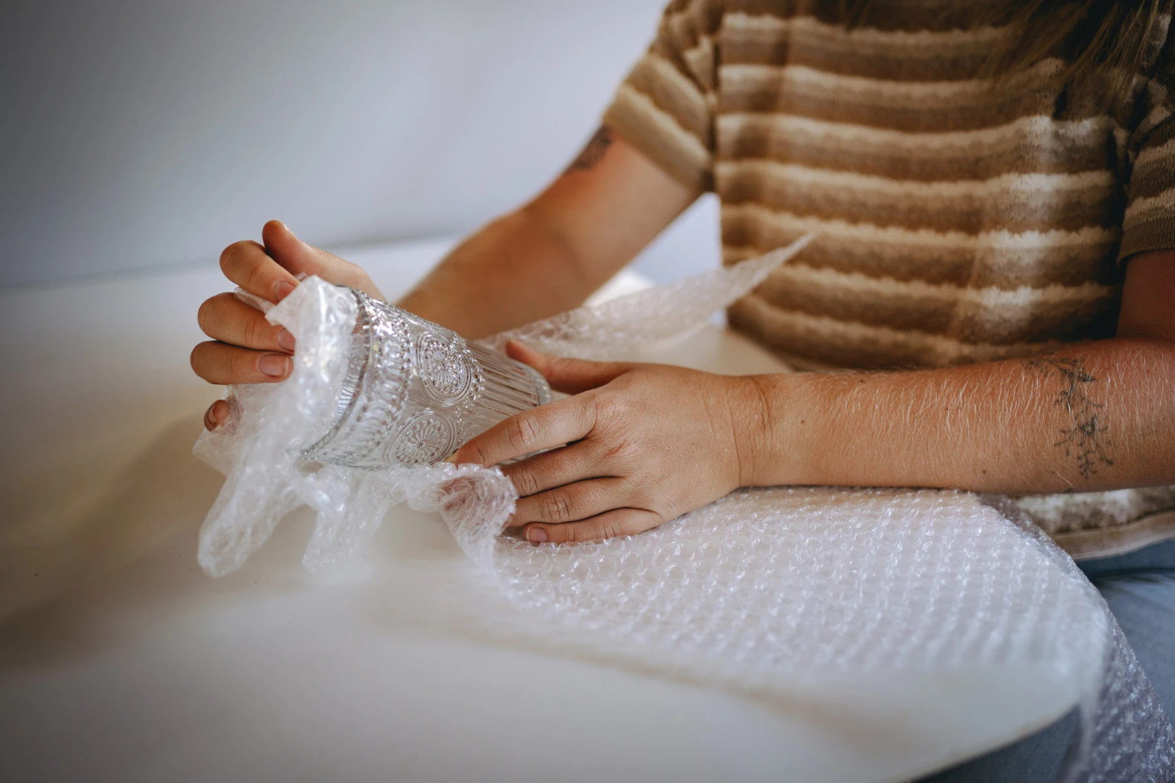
Determine the physical width of the clear glass tumbler. Answer in a sentence.
Answer:
It's about 8.0 cm across.
Length of the clear glass tumbler? Answer in a sentence.
Answer:
I'd guess 13.0 cm.
